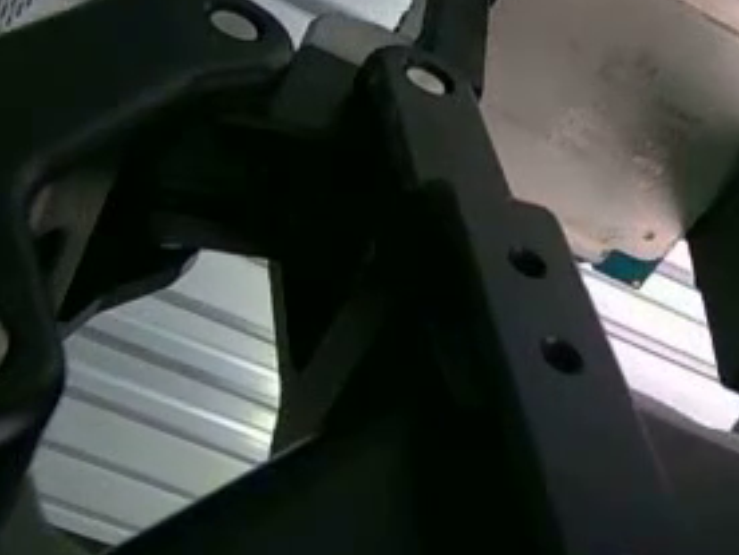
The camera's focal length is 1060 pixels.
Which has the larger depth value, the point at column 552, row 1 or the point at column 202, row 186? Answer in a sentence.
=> The more distant is the point at column 552, row 1.
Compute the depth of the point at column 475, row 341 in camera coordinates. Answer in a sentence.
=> Its depth is about 77 millimeters.
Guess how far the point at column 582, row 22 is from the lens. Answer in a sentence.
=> It's roughly 133 millimeters from the lens.
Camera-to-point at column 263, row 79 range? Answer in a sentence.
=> It's about 103 millimeters away.
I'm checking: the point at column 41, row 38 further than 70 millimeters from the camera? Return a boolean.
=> True
